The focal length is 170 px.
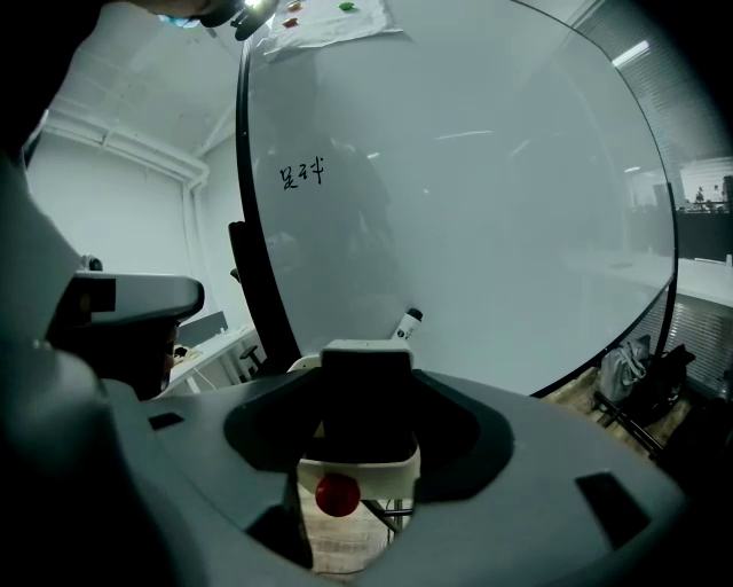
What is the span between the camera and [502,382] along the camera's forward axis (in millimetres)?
156

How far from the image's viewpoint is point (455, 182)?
13.1 centimetres

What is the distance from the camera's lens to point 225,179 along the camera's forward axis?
1.614 metres

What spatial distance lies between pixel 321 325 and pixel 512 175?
0.245 m

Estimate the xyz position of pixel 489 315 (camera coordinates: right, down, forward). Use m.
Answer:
(0.119, 0.026, 0.147)

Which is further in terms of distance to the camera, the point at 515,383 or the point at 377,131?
the point at 515,383

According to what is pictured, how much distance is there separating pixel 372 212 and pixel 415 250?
49mm

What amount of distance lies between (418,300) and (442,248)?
0.167ft

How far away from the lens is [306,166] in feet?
0.448

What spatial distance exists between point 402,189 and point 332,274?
0.317ft

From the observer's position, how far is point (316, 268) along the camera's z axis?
0.501ft

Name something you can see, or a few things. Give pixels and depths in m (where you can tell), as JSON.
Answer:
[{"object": "white whiteboard box", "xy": [356, 472]}, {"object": "black eraser", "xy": [367, 396], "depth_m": 0.082}]

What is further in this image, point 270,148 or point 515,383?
point 515,383

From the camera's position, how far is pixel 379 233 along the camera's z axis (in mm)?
143

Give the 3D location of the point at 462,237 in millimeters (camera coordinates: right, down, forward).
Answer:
(84, -46, 139)

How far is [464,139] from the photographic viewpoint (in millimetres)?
122

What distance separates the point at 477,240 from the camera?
13.8cm
